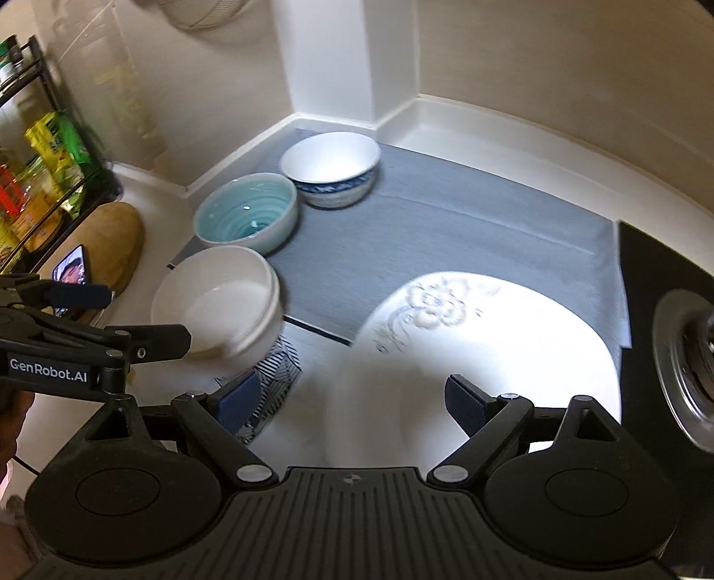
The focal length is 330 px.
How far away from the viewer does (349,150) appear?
0.42 meters

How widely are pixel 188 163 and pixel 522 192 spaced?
45.5 centimetres

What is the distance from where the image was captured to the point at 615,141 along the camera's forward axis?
0.35 m

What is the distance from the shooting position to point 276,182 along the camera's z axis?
1.244 ft

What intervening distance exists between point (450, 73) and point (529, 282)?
363 millimetres

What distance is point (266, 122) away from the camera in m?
0.46

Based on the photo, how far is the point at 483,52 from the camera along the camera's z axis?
37.8 cm

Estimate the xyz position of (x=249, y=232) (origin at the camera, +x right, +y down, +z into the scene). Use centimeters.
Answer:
(-12.2, -7.8, 40.5)

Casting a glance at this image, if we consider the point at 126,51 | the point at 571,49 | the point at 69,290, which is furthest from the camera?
the point at 571,49

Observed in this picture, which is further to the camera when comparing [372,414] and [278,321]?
[278,321]

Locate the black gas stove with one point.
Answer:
[686,357]

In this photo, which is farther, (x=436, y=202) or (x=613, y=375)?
(x=436, y=202)

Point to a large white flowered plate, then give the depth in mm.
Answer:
(468,349), 238 mm

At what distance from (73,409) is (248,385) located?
1.130 feet

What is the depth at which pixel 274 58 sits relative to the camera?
40.5cm

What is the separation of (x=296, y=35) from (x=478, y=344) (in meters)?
0.47

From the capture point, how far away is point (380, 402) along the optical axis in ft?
0.74

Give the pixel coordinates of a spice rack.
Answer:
(49, 83)

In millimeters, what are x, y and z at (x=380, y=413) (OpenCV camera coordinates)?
(23, 81, 221)

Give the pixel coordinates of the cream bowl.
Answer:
(218, 308)

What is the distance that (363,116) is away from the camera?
1.471 feet
